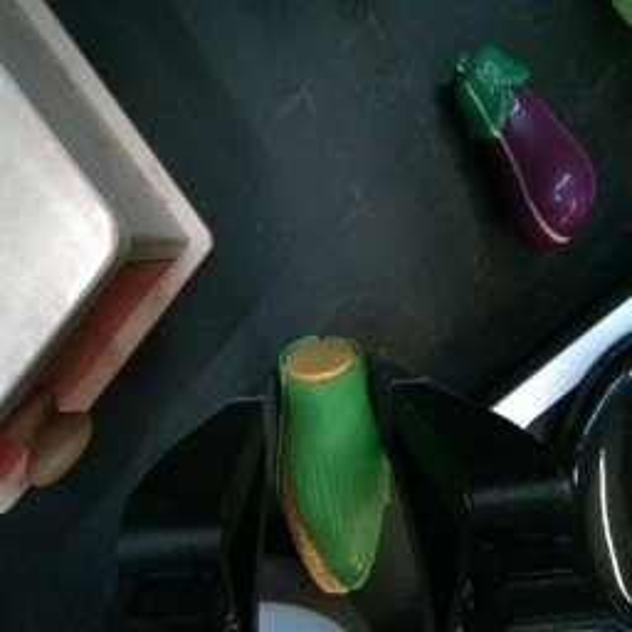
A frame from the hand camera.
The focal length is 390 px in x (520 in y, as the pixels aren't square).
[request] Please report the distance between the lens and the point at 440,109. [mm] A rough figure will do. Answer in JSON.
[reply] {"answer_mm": 180}
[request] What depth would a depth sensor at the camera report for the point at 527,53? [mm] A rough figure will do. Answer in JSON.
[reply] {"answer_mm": 178}
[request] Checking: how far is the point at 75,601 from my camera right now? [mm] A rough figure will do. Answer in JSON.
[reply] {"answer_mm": 201}
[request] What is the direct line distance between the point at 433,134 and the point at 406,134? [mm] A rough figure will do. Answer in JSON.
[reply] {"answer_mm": 13}
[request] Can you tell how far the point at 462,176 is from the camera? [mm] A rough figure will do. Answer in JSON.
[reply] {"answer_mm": 183}
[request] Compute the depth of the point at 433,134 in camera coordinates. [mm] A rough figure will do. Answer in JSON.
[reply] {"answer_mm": 181}
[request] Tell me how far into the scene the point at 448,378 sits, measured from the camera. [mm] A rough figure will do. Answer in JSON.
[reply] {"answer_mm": 194}
